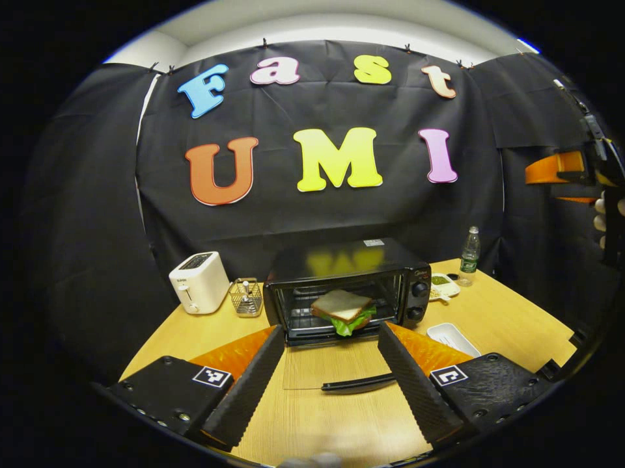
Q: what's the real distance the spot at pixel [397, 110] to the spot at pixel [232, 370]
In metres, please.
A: approx 0.962 m
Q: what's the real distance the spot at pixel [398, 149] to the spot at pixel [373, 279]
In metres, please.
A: approx 0.635 m
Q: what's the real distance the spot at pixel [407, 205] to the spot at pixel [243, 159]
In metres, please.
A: approx 0.644 m
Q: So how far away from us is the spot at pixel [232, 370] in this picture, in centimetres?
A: About 7.6 cm from the camera.
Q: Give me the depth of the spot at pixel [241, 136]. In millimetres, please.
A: It's 665 mm away.
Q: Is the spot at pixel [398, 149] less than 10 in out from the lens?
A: no
